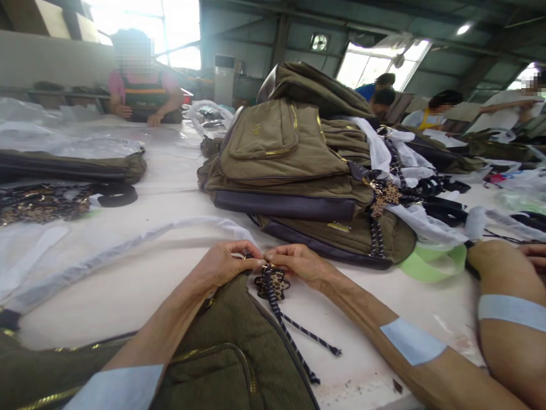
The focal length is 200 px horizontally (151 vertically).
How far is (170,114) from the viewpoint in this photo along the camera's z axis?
4.029ft

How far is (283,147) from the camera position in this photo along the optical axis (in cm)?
33.2

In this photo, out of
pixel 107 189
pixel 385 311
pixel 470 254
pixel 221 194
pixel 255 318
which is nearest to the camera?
pixel 255 318

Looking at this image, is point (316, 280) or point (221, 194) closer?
point (316, 280)

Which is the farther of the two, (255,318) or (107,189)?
(107,189)

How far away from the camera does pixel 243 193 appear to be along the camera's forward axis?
0.381 metres

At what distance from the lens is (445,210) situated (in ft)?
2.079

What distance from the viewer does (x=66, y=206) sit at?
416mm

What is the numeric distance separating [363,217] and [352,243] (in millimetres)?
77

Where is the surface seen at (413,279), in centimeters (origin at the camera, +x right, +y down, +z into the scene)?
(26.1, 18.3, 41.0)

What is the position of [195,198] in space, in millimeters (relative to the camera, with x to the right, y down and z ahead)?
(-218, -26, 555)

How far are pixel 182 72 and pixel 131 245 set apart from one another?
7.365 meters

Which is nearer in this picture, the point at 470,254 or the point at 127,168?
the point at 470,254

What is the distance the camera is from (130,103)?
130.7 centimetres

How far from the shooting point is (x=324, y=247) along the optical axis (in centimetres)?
39.6

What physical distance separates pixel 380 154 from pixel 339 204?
6.42 inches

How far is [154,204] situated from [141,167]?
18.9 centimetres

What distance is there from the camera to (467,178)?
97.1 cm

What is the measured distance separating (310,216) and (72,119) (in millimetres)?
1520

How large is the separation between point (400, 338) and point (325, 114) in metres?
0.533

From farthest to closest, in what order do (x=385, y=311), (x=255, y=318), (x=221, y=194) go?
(x=221, y=194) → (x=385, y=311) → (x=255, y=318)

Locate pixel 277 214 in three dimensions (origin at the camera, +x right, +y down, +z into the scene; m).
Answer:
(0.007, 0.022, 0.380)

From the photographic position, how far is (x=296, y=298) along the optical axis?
0.326 m
